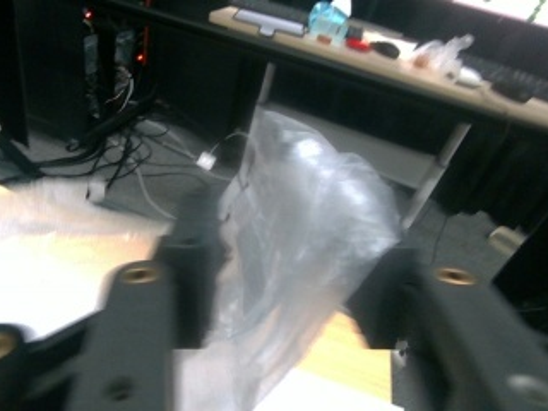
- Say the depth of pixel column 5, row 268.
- 12.8 in
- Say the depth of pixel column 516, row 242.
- 72.8 in
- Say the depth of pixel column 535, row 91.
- 41.9 in
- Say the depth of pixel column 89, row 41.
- 57.7 in
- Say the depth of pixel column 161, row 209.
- 57.1 in
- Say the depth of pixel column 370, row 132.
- 61.2 in
